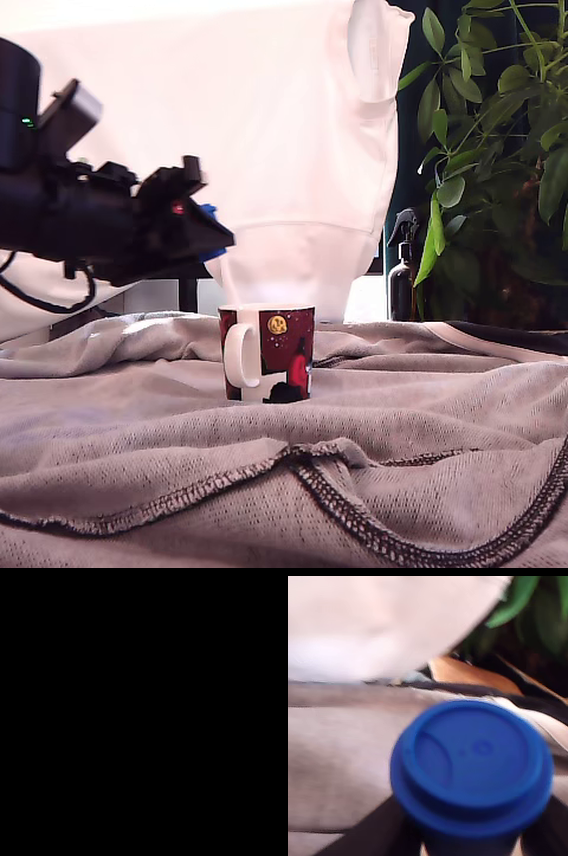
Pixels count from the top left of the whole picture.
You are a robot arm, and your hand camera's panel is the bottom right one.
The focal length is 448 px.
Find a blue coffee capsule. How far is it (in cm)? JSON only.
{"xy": [472, 776], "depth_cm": 8.8}
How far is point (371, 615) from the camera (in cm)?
28.2
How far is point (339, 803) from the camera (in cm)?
25.7
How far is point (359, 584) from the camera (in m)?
0.265
